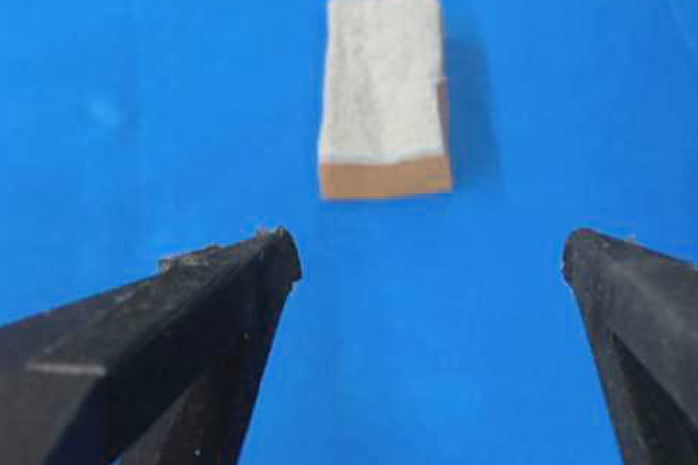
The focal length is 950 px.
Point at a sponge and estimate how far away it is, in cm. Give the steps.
Location: (384, 115)
Endpoints: (323, 99), (444, 93)
Apparent size = √((444 - 323)² + (99 - 93)²) = 121 px
Actual size ≈ 5.5 cm
Distance = focal length × actual size / apparent size = 950 × 5.5 / 121 = 43.2 cm
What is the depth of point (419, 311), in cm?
38.9
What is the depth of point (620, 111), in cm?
45.0
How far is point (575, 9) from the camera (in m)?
0.491
